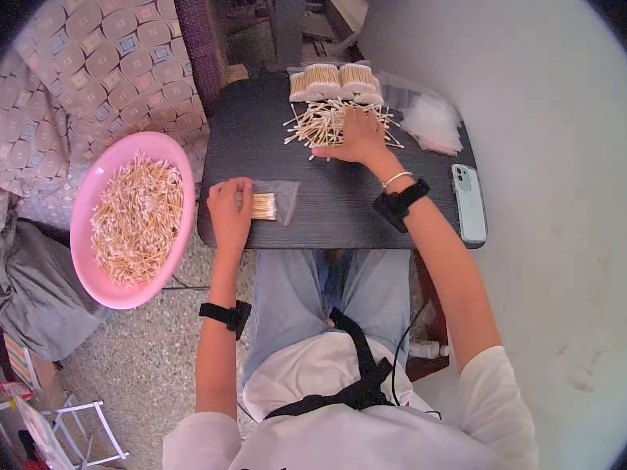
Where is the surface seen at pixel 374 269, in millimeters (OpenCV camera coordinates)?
(127, 71, 487)

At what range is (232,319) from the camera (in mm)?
329

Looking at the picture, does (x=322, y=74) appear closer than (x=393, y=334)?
Yes

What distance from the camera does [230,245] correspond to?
34.2cm

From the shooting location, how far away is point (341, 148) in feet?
1.17

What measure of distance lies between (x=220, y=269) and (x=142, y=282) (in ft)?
0.66

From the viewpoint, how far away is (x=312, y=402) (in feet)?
1.06

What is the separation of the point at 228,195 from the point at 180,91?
277mm

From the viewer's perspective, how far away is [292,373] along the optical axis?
367mm

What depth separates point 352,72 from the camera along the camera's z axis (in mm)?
402

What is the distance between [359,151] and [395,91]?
27.5cm

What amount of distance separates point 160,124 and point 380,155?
48.1 centimetres

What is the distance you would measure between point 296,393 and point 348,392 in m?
0.09

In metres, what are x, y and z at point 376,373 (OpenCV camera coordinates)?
(0.111, 0.243, 0.362)

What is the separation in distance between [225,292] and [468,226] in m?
0.46

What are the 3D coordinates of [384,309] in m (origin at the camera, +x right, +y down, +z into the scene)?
(0.146, 0.151, 0.460)

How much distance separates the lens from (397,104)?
45.3 centimetres

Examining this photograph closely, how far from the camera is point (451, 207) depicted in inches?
16.57

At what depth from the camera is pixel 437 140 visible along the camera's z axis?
0.43m
